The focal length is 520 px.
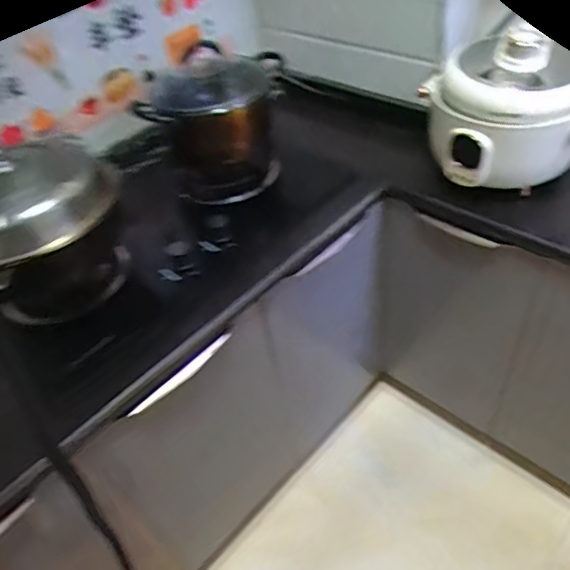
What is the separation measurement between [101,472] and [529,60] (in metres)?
1.193

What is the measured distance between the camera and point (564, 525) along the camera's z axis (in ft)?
4.169

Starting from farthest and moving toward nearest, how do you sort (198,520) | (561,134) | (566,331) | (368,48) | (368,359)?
1. (368,359)
2. (198,520)
3. (368,48)
4. (566,331)
5. (561,134)

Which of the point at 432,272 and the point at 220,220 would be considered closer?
the point at 220,220

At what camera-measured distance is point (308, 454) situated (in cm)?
141.8

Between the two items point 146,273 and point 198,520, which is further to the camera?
point 198,520

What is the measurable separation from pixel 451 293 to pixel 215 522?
0.873 meters

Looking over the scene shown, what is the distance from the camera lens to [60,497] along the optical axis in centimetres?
119.9

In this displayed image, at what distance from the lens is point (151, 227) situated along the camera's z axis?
1.094m

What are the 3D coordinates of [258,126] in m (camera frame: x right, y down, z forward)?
(-0.053, -0.322, 1.051)

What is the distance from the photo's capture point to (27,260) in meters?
0.738

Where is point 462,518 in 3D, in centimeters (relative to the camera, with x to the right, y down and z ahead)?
(43.8, 57.6, 128.2)

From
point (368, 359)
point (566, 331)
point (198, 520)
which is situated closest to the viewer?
point (566, 331)

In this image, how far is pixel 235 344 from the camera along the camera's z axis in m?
1.101

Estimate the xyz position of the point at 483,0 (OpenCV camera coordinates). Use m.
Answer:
(0.402, -0.578, 1.054)

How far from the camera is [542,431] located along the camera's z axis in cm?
114.8

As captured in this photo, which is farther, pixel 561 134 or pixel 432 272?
pixel 432 272

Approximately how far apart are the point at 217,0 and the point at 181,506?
1257 millimetres

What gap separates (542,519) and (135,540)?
1.006 metres

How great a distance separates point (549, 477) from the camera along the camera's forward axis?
1.258m

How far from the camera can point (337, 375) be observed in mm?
1350

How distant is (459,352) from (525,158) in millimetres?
713

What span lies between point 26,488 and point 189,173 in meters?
0.637
